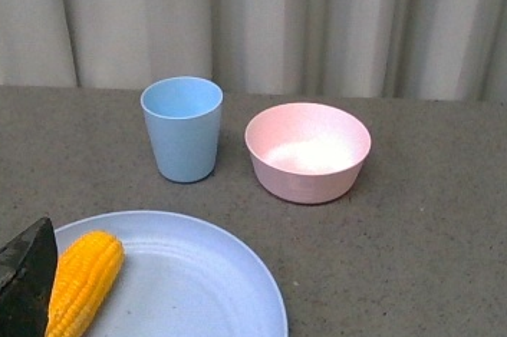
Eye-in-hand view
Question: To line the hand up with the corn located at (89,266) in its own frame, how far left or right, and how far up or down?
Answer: left: 11.1cm, down: 23.6cm

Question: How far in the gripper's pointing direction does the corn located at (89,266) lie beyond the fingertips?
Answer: 22.0cm

